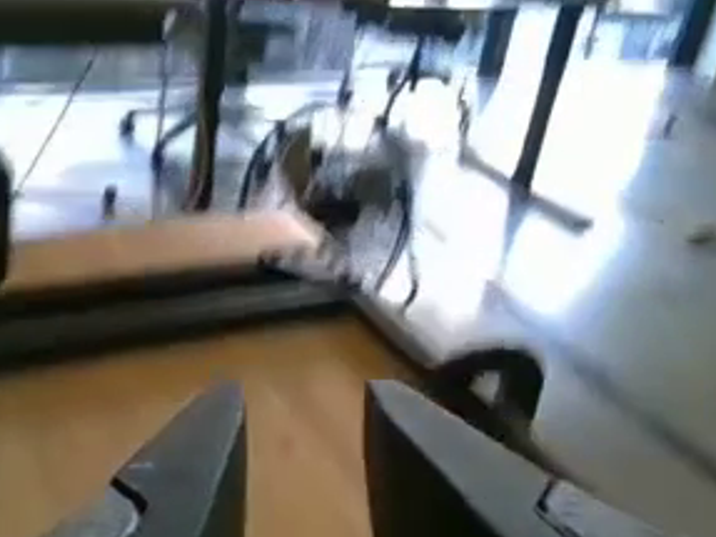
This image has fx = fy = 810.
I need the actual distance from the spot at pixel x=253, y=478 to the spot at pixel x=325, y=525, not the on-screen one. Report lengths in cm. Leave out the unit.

5

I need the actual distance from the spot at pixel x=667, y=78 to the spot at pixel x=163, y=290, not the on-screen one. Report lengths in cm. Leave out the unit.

546

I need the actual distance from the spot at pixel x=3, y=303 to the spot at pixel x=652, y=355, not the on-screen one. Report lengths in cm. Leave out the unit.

214

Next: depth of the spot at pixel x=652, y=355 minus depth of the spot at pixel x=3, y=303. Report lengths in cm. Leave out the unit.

186

